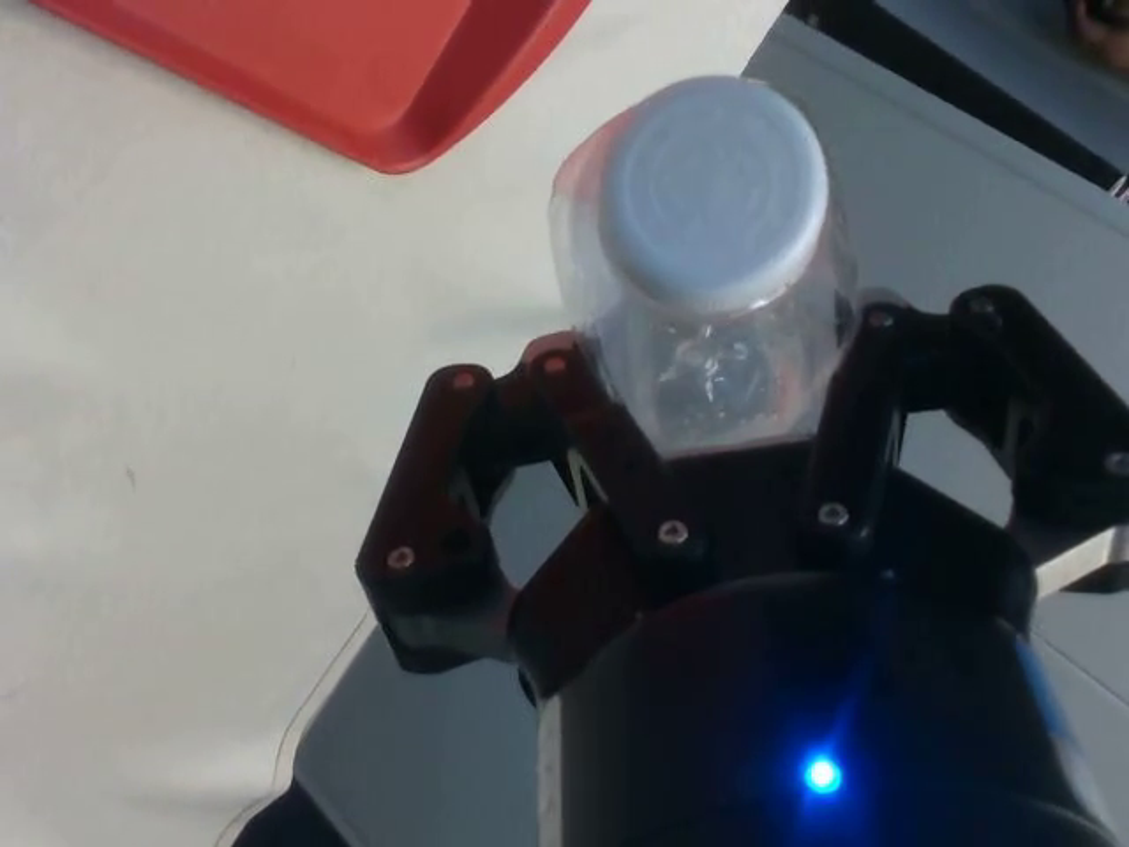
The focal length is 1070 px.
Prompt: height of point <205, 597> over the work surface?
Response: 0 millimetres.

